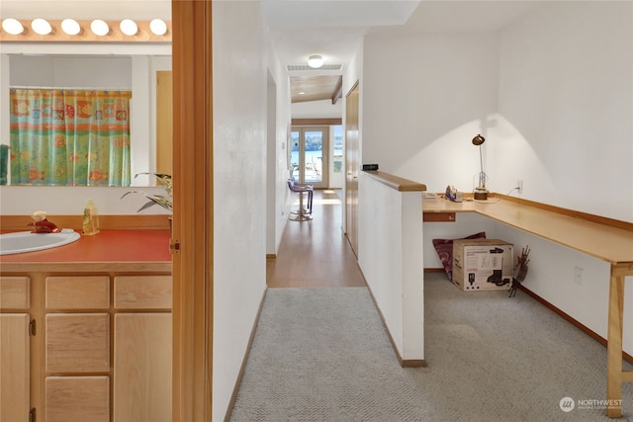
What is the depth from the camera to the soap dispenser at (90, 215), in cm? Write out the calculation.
Opposite edges: (90, 200), (90, 235)
Real span parallel to the image plane ~ 16.6 cm
Apparent span = 235 - 200 = 35 px
Focal length ~ 410 px
Distance = focal length * real span / apparent span = 410 * 16.6 / 35 = 194.5 cm
